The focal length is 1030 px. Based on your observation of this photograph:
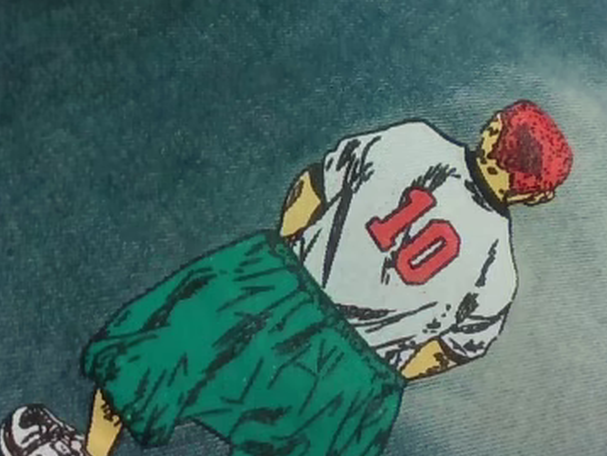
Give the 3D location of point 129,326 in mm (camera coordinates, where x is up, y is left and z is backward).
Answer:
(-21, 37, -221)

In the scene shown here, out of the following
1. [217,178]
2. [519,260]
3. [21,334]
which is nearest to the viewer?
[21,334]

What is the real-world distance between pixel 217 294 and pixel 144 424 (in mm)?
34

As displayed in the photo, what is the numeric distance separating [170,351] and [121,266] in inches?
0.85

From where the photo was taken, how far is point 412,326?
257mm

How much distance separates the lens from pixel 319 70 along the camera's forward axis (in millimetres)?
266

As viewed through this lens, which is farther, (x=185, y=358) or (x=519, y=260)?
(x=519, y=260)

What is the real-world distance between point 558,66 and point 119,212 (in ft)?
0.474

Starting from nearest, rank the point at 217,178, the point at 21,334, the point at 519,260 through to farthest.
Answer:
the point at 21,334 → the point at 217,178 → the point at 519,260

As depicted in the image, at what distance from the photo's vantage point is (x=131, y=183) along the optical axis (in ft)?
0.764

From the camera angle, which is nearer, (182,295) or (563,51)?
(182,295)

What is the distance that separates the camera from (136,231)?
0.755 ft

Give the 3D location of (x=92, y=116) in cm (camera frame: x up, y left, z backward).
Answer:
(2.6, 4.8, -23.3)

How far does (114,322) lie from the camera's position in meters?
0.220

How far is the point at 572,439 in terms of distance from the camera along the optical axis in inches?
10.59

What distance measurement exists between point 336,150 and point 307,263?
0.105 ft

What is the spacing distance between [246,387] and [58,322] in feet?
0.145

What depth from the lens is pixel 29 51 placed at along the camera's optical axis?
0.750 ft

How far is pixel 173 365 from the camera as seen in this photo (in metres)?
0.223

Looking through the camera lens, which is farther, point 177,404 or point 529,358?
point 529,358

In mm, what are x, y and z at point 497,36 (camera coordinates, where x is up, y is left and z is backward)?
(54, -55, -298)

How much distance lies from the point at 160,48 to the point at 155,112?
17 millimetres

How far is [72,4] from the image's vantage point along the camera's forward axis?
9.26 inches
